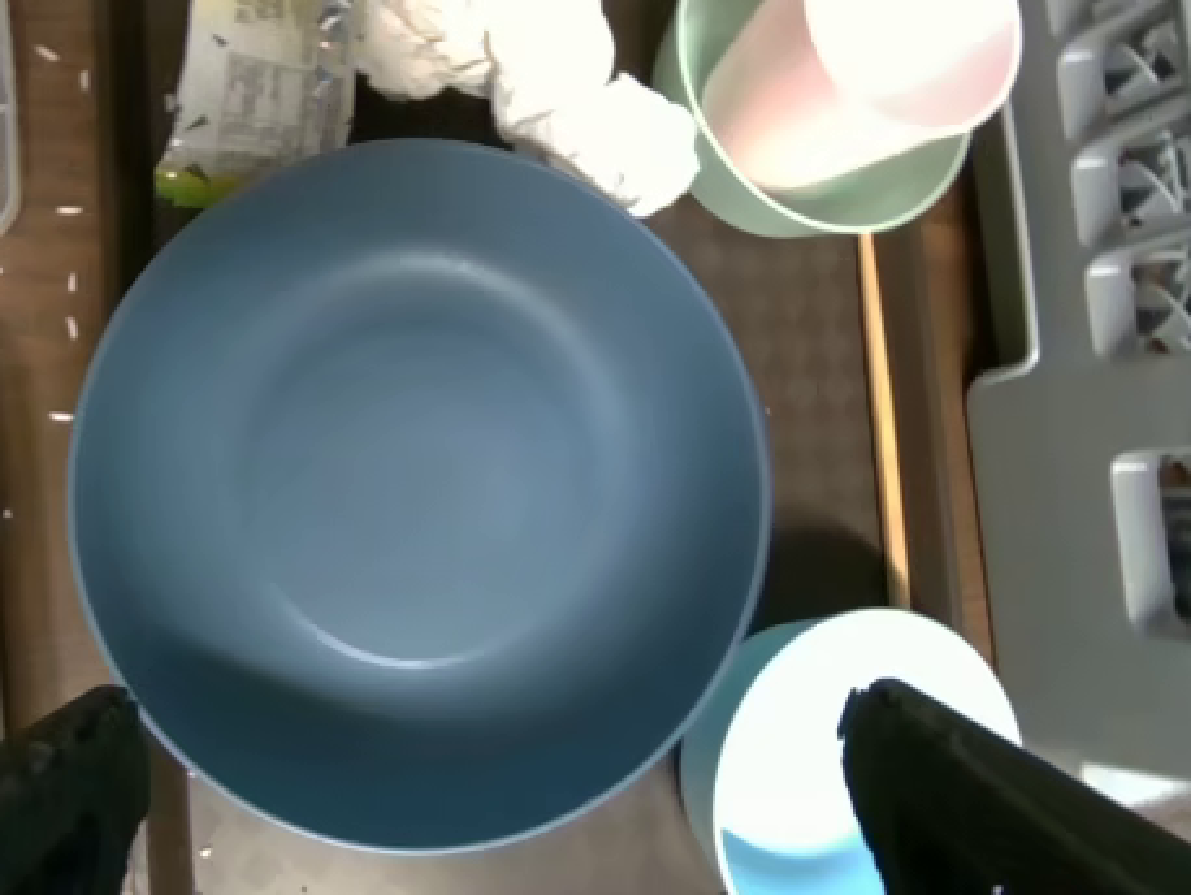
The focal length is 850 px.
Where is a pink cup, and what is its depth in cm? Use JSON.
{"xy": [867, 63], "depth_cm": 24.6}
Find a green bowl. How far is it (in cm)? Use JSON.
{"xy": [880, 196], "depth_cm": 29.8}
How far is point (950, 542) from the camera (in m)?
0.342
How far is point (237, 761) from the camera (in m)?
0.229
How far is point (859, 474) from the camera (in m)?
0.335
